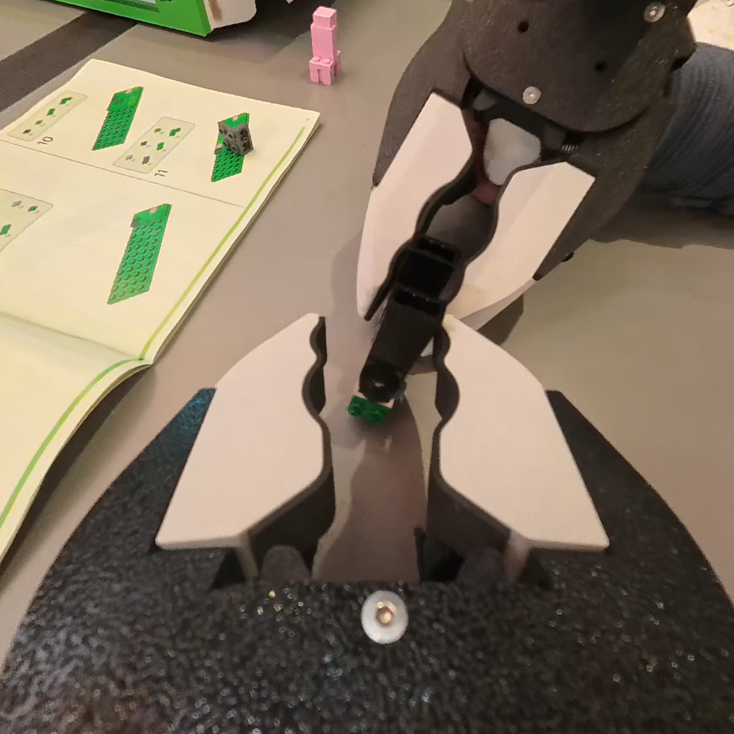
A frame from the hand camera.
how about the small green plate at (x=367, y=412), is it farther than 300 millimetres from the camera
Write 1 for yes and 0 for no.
0
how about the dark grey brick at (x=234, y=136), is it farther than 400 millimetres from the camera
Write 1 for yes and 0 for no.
0
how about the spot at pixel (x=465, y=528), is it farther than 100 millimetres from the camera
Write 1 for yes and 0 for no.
0
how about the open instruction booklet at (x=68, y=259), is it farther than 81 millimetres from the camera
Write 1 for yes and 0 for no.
1
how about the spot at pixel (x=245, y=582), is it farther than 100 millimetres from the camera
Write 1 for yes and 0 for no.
0
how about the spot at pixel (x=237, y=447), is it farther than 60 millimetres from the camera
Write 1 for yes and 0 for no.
1
